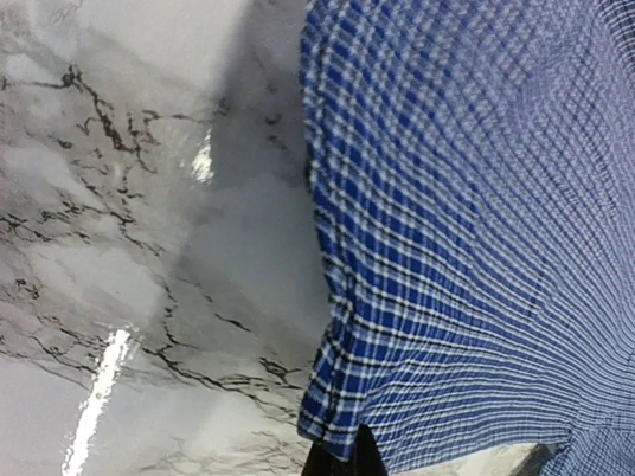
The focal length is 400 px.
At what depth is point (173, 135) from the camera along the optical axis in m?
0.101

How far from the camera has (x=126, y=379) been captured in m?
0.116

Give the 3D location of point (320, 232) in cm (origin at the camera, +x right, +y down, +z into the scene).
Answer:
(0.1, -0.2, 13.1)

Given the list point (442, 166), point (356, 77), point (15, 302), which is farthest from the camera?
point (442, 166)

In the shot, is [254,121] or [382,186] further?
[382,186]

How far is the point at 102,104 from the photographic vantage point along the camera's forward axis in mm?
90

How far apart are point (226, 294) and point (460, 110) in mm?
118

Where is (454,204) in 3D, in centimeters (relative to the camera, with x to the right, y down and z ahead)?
(5.9, -1.5, 16.6)

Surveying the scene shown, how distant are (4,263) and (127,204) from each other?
0.042 metres

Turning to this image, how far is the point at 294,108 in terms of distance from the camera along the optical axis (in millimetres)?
113

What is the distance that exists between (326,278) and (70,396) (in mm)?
97

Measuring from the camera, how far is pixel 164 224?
10.7cm

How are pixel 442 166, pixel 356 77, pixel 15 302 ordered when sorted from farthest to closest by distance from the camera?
pixel 442 166, pixel 356 77, pixel 15 302

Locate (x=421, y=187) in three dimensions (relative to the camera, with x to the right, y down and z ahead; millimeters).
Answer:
(41, -20, 155)

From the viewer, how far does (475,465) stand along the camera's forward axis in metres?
0.249

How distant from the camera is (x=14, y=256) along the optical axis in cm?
9.0

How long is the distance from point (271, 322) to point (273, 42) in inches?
3.50

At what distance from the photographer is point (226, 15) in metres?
0.095

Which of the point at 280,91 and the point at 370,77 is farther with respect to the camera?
the point at 370,77

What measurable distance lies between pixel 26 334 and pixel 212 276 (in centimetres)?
6.3

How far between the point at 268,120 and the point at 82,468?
14.4cm

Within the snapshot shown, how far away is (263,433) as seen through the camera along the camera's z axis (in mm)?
148

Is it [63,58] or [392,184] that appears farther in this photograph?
[392,184]
